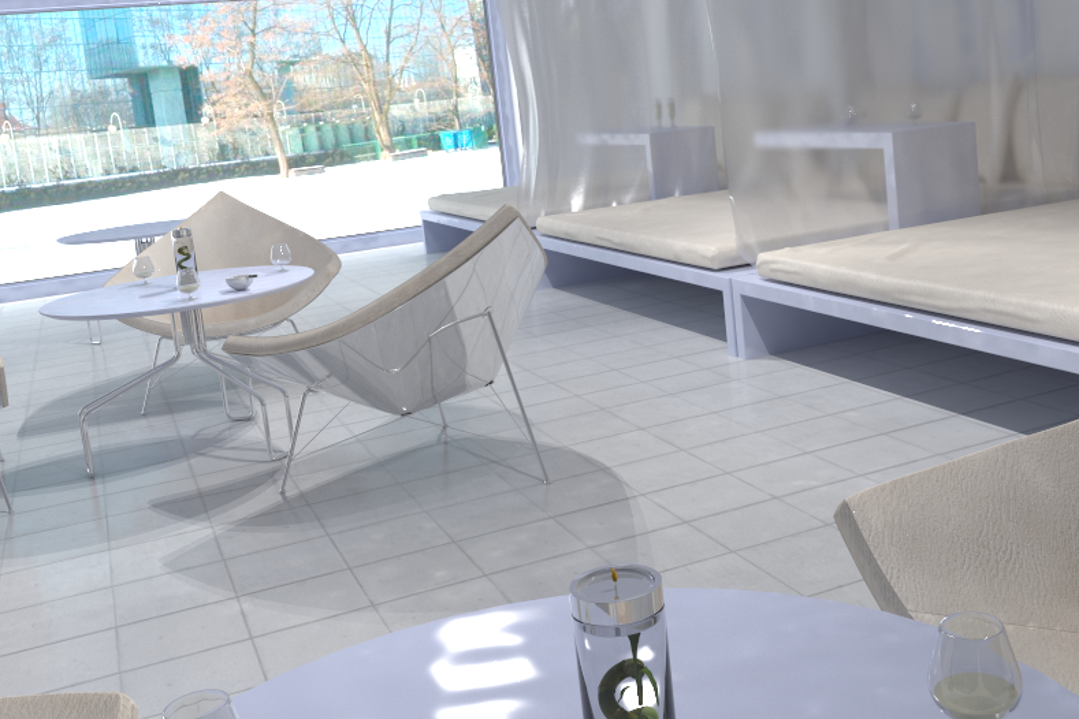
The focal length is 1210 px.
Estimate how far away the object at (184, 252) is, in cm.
388.1
